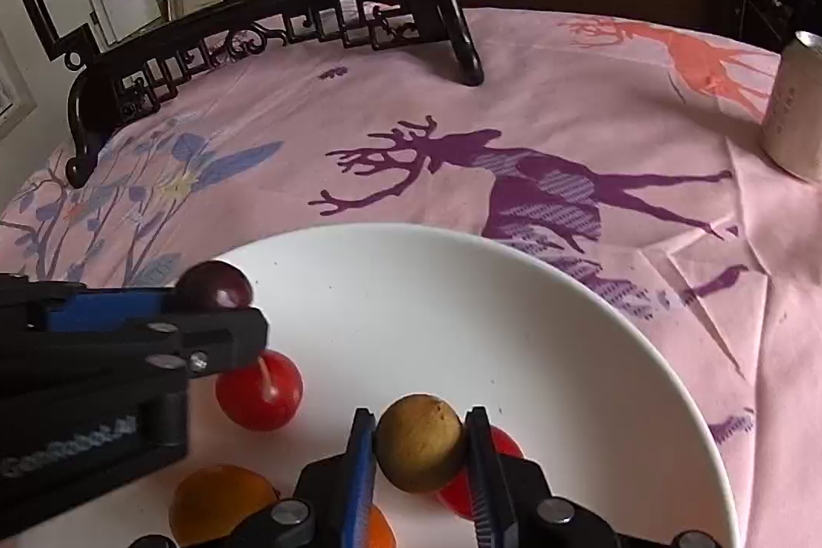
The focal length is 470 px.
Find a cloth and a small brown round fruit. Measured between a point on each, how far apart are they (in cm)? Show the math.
Cloth: pixel (766, 272), depth ≈ 17.9 cm
Small brown round fruit: pixel (419, 441), depth ≈ 10.5 cm
Difference across the image ≈ 17.0 cm
Depth difference = 17.9 − 10.5 = 7.4 cm
Total distance = √(difference across the image² + depth difference²) = √(17.0² + 7.4²) = 18.5 cm
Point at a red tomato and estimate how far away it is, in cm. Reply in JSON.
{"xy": [262, 397], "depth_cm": 15.2}
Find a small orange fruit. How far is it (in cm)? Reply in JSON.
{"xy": [211, 500], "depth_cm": 12.2}
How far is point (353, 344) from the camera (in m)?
0.185
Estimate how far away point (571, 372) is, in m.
0.155
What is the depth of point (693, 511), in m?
0.112
